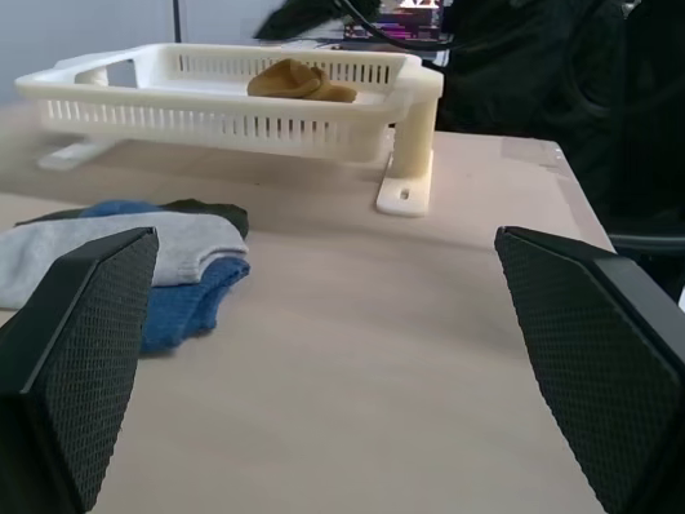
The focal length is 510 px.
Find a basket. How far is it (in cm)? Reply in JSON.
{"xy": [217, 114], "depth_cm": 40.9}
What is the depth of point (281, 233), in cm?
41.6
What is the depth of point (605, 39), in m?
0.78
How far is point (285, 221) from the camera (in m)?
0.43
